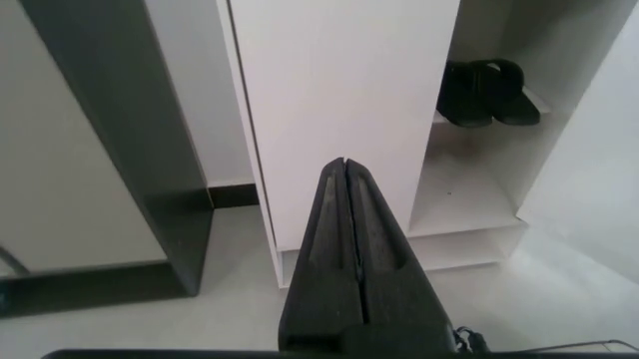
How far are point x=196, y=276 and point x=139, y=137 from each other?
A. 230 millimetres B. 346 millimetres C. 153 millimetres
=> B
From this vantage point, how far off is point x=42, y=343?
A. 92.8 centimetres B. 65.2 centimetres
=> B
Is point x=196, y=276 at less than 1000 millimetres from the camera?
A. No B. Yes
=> B
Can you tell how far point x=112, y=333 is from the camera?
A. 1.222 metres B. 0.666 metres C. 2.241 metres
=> B
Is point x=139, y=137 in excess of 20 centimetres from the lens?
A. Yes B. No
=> A
